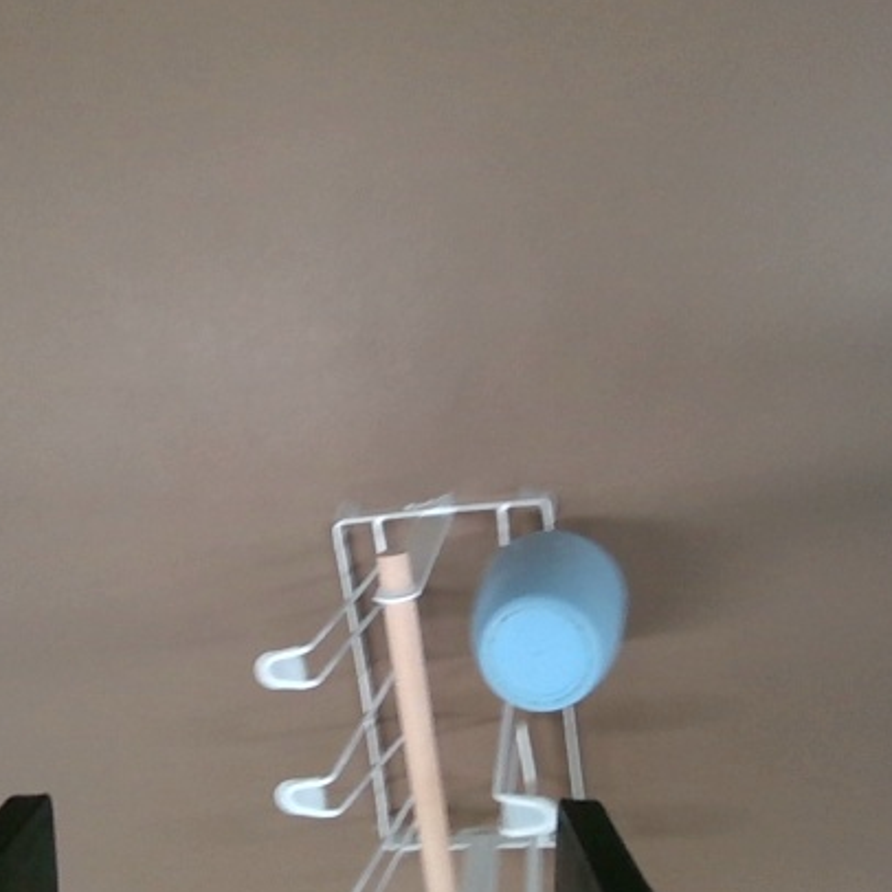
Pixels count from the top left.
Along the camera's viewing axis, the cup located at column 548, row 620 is 36.4 cm out.
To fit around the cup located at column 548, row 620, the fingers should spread 6.9 cm.
